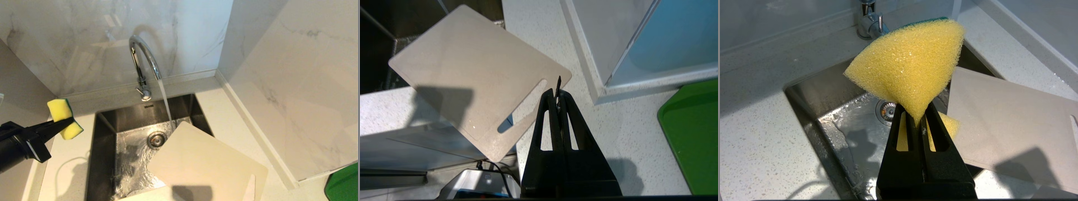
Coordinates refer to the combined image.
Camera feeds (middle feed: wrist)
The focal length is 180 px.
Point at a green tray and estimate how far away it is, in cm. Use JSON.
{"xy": [693, 125], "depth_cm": 35.5}
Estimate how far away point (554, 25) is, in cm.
48.1
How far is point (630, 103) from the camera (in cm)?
38.3
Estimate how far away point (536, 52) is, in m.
0.449
